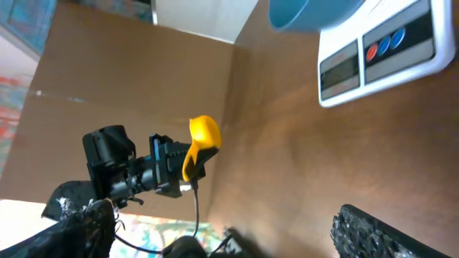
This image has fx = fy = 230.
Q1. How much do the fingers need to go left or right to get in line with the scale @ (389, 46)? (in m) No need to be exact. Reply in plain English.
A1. The lateral move that lines the hand up with the scale @ (389, 46) is 0.15 m right.

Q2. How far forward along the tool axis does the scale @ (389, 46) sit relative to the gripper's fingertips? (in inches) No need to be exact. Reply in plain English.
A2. The gripper's remaining advance to be level with the scale @ (389, 46) is 6 in.

